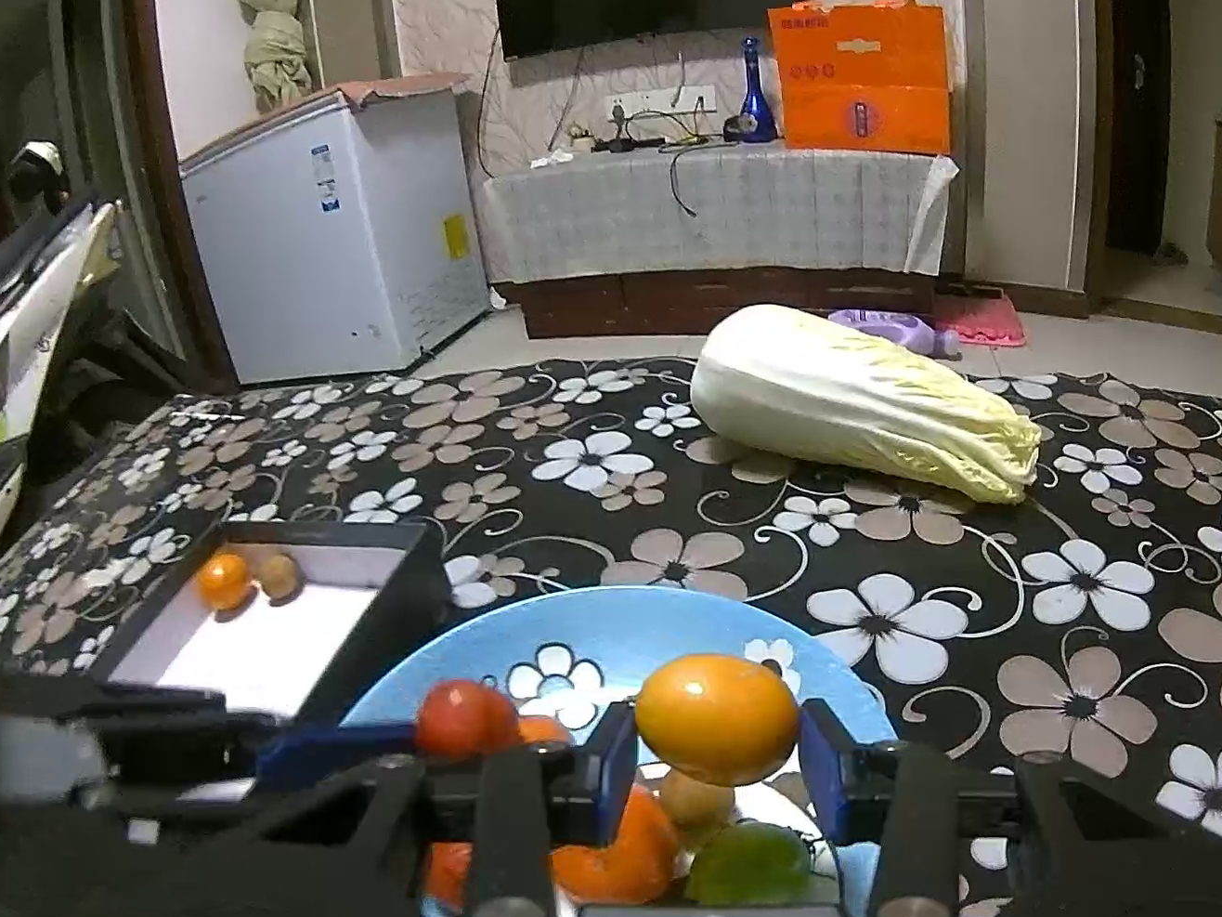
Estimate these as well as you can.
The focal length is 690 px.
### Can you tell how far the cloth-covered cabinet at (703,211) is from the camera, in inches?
Approximately 62.1 in

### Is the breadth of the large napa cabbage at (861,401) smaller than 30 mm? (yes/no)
No

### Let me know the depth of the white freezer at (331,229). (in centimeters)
Approximately 155.4 cm

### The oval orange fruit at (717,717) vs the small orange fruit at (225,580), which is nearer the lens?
The oval orange fruit

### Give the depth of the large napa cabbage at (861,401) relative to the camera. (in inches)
Approximately 13.9 in

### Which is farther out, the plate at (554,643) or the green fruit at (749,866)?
The plate

